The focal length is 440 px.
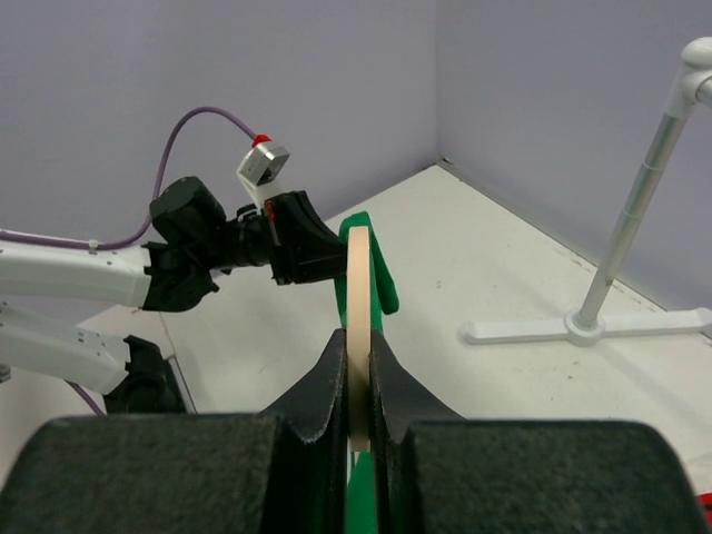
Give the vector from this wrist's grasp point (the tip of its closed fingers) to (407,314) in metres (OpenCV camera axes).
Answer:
(0.076, 0.053, 0.617)

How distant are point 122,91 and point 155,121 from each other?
63 millimetres

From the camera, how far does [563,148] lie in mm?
770

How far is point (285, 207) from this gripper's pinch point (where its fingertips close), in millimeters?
349

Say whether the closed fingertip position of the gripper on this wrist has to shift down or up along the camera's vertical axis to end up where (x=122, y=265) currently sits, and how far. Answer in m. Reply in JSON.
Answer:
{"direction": "up", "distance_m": 0.027}

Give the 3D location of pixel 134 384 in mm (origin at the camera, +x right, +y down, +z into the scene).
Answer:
(-307, 147, 576)

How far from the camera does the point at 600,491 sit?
31 mm

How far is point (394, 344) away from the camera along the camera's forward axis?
72.7cm

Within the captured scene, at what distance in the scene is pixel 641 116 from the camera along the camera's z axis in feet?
2.05

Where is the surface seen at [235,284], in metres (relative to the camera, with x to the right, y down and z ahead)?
(-0.260, 0.021, 0.879)

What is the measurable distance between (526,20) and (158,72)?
598 millimetres

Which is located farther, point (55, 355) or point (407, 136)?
point (407, 136)

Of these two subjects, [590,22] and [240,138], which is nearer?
[590,22]

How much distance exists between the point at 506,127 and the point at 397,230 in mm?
297

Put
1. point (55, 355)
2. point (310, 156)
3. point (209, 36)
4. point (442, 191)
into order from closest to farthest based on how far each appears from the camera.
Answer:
1. point (55, 355)
2. point (209, 36)
3. point (310, 156)
4. point (442, 191)

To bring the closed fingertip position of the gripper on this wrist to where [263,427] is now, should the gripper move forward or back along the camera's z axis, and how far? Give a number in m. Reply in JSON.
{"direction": "back", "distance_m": 0.114}

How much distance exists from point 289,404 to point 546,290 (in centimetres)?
74.9

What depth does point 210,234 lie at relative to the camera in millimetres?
499

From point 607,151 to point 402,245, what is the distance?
1.291 feet

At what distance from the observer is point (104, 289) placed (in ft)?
1.58

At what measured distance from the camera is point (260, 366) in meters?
0.73

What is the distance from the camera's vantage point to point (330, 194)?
99.9cm

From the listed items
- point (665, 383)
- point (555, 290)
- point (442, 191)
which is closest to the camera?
point (665, 383)

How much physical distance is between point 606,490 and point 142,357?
0.66 metres

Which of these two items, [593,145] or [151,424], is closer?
[151,424]

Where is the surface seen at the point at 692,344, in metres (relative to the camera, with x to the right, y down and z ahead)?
(0.493, 0.106, 0.651)

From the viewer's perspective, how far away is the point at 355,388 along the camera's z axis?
119 millimetres
